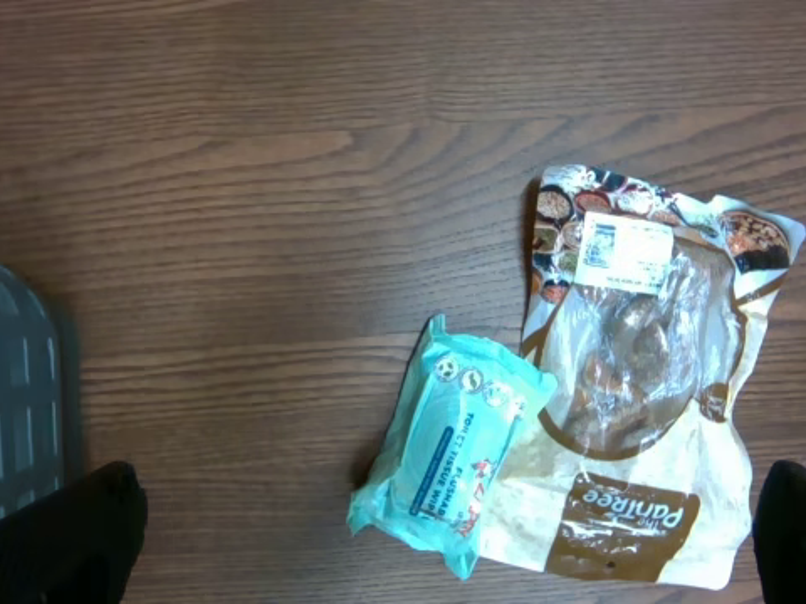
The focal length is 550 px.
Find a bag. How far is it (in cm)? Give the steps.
Pixel: (474, 388)
Edge pixels: (406, 543), (496, 344)
Apparent span = √((496 − 406)² + (543 − 344)²) = 218 px
Physical span ≈ 11.8 cm
Distance from the camera = focal length × physical span ÷ apparent span = 550 × 11.8 ÷ 218 = 29.8 cm
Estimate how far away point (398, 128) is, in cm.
32.5
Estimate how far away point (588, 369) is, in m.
0.304
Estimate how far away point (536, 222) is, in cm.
30.4
